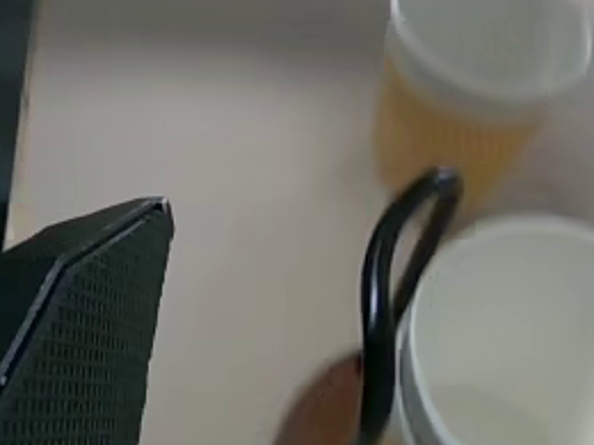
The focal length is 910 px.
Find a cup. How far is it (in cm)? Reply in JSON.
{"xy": [485, 49], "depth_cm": 34.4}
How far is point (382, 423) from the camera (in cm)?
19.1
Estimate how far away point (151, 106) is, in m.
0.360
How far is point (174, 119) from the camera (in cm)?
35.9
